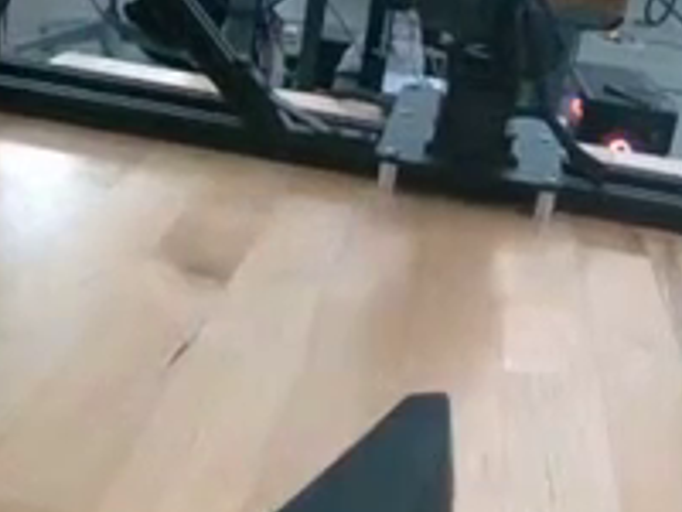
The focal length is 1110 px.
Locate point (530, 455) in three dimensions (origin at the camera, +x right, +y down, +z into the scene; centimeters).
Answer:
(8.0, 8.4, 45.8)

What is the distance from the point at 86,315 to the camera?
510 mm

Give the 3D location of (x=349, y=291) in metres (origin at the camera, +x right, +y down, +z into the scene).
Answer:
(0.006, 0.019, 0.577)

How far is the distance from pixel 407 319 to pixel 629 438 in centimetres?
13.1

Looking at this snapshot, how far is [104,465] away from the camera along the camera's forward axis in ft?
1.340

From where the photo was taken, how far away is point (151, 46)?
82.7cm

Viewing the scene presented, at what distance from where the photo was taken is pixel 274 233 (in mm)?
633

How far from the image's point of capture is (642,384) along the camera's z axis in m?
0.533

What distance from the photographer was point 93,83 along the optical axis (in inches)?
30.53

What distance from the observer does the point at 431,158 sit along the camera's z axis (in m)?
0.730

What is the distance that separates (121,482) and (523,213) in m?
0.404

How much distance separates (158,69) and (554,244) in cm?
31.0

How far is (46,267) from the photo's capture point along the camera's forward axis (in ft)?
1.794

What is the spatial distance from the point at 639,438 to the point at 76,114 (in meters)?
0.444

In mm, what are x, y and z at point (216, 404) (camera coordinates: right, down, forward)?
(-50, 61, 459)

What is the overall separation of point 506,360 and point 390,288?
8.4cm

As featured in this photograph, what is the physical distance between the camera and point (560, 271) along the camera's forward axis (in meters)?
0.655

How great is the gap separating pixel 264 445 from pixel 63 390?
0.084m
